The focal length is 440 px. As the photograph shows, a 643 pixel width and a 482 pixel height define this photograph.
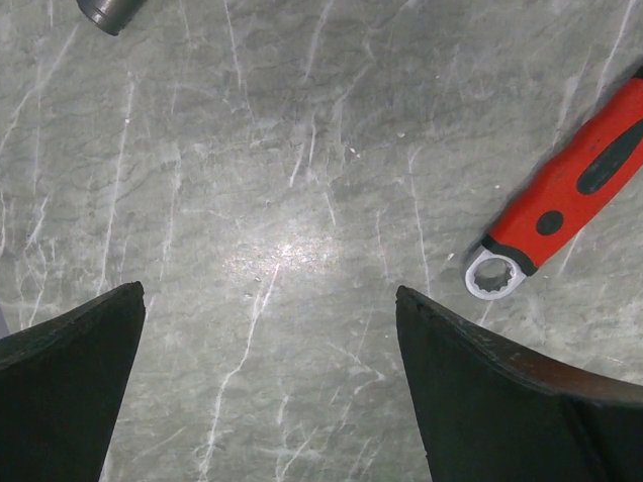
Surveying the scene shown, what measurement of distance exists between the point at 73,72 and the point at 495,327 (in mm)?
287

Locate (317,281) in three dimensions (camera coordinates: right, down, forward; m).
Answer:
(-0.003, 0.025, 0.268)

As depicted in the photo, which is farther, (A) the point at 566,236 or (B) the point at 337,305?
(B) the point at 337,305

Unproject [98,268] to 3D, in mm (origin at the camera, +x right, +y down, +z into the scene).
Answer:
(-145, 18, 272)

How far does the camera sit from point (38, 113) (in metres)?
0.239

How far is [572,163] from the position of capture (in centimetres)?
22.3

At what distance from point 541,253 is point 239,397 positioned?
212mm

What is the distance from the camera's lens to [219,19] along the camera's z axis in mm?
219

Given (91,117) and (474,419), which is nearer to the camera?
(474,419)

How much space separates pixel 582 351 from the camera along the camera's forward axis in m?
0.277

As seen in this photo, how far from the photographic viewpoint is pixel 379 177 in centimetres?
24.4

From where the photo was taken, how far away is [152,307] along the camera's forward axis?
0.919ft

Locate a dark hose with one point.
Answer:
[109,10]

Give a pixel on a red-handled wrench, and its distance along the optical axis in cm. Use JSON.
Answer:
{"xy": [591, 180], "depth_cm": 22.5}

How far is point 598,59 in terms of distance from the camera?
220 millimetres

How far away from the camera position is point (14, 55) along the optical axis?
8.98 inches

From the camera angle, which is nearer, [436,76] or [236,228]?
[436,76]

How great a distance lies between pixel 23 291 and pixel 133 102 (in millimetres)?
156

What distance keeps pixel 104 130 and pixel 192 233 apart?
77 mm
